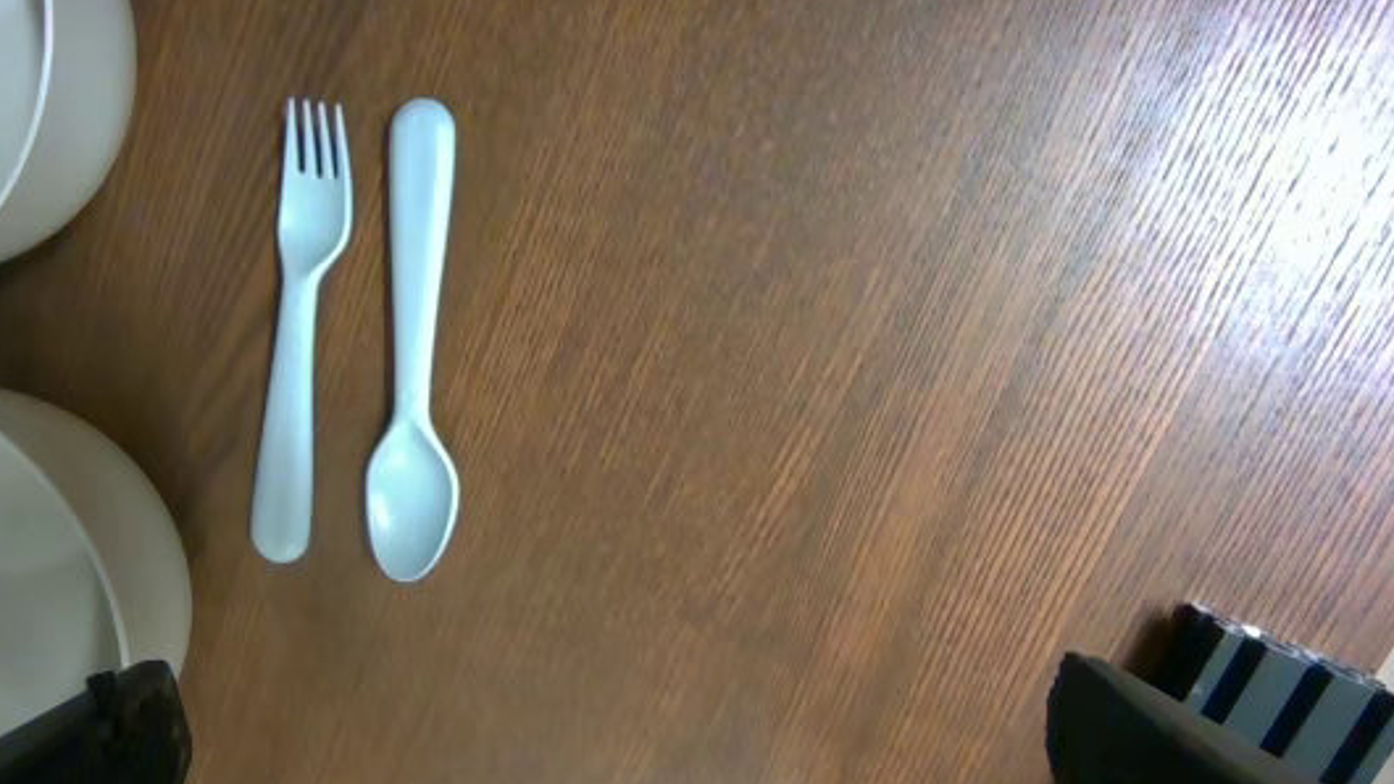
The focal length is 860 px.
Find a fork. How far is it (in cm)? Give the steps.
Position in the image: (314, 227)
Edges: (284, 562), (324, 103)
Size in pixels = √((324 − 284)² + (562 − 103)²) = 461 px
Actual size ≈ 16.2 cm
Depth = focal length × actual size / size in pixels = 860 × 16.2 / 461 = 30.2 cm
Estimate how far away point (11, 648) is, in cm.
33.5
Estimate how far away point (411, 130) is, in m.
0.278
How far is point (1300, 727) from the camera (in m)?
0.259
